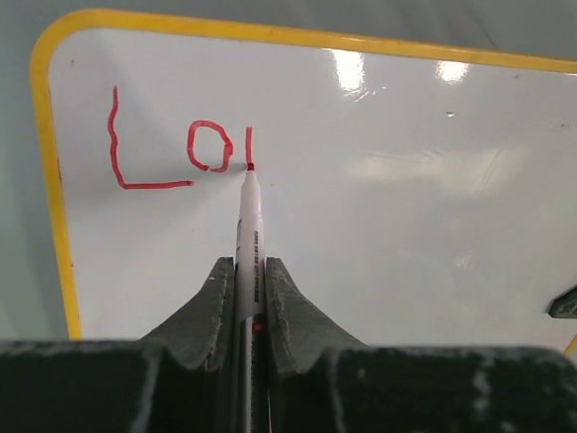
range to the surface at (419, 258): 24 cm
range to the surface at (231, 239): 21 cm
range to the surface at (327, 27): 43 cm
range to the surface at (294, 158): 19 cm
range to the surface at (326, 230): 22 cm
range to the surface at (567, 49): 54 cm
